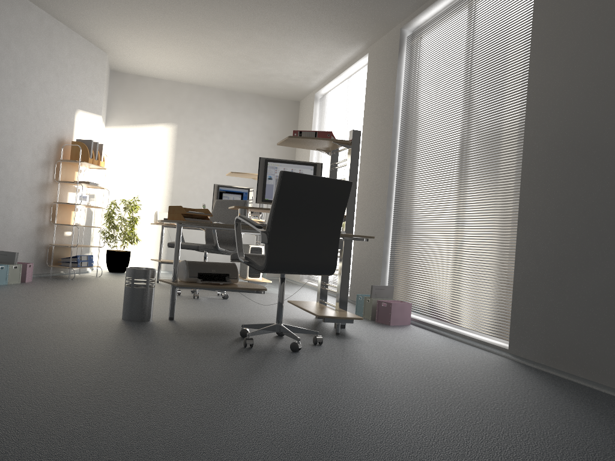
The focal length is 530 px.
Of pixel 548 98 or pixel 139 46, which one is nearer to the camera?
pixel 548 98

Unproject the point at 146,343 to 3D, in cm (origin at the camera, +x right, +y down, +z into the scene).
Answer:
(-92, 65, 306)

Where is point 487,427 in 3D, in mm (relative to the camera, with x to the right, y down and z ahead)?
(689, 756, 2041)

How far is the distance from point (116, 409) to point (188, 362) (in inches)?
31.0

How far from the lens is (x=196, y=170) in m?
8.42

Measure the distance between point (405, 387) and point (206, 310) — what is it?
244 centimetres

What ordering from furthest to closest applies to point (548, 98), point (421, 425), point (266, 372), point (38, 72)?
point (38, 72) → point (548, 98) → point (266, 372) → point (421, 425)

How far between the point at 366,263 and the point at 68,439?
14.5 ft

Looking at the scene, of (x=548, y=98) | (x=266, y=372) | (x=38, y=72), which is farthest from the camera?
(x=38, y=72)

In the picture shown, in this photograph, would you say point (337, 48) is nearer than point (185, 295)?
No

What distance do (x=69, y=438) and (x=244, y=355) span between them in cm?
137

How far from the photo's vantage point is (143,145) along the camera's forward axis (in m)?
8.18

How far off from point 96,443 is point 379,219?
14.1ft

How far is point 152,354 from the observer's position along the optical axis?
9.16 feet

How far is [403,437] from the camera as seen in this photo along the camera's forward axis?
73.4 inches

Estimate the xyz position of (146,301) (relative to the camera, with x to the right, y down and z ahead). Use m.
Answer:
(-1.14, 0.50, 3.77)

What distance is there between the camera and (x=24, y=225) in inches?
233

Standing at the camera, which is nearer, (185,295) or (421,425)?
(421,425)

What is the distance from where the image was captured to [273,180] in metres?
4.31

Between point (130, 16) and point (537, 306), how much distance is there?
514 centimetres

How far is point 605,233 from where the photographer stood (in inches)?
113

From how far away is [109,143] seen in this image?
803cm

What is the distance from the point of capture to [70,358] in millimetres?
2582
